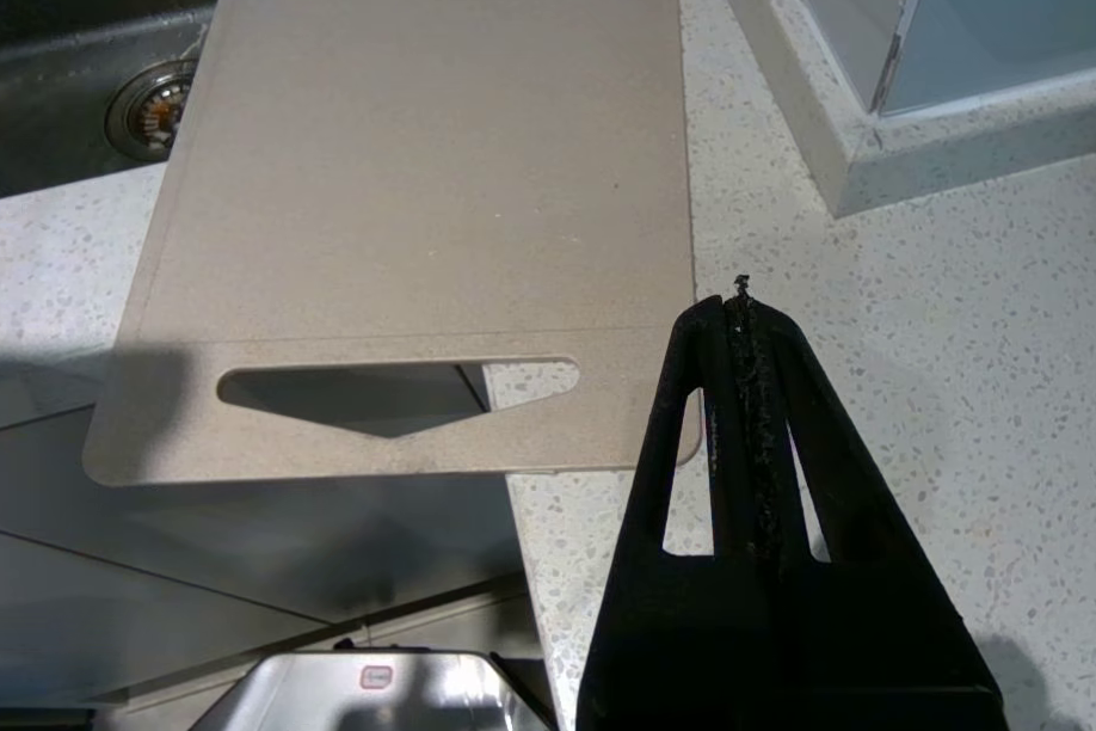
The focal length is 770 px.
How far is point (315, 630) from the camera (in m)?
1.061
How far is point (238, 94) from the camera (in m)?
0.404
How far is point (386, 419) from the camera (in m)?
0.344
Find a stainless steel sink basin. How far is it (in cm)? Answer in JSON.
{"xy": [50, 5], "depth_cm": 66.1}
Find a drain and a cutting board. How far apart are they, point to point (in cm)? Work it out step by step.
Drain: pixel (146, 110), depth ≈ 66.7 cm
Cutting board: pixel (422, 212), depth ≈ 37.2 cm
Offset across the image ≈ 36.5 cm
Depth offset = 66.7 - 37.2 = 29.5 cm
Total distance = √(offset across the image² + depth offset²) = √(36.5² + 29.5²) = 46.9 cm
